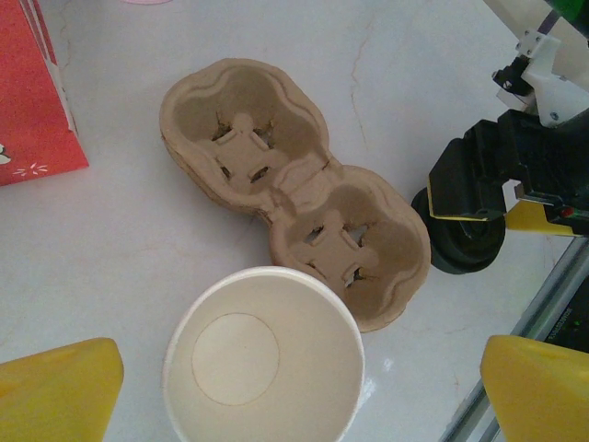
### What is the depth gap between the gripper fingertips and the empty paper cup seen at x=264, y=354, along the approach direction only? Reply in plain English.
Depth-wise, along the approach, the empty paper cup seen at x=264, y=354 lies in front of the fingers by 0.123 m.

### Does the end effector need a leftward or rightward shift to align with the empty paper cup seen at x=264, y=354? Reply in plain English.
With respect to the fingers, the empty paper cup seen at x=264, y=354 is located on the left.

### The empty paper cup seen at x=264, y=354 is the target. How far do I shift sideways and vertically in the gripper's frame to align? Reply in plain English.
The sideways and vertical offset from the gripper's axis to the empty paper cup seen at x=264, y=354 is 0.024 m to the left and 0.127 m down.

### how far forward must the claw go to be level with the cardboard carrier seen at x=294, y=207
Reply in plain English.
Ignoring sideways offset, the cardboard carrier seen at x=294, y=207 is ahead of the fingertips along the gripper's pointing direction by 0.153 m.

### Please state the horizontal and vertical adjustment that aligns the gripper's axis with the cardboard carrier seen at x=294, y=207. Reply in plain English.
The in-plane displacement from the gripper axis to the cardboard carrier seen at x=294, y=207 amounts to 0.003 m to the left and 0.025 m down.

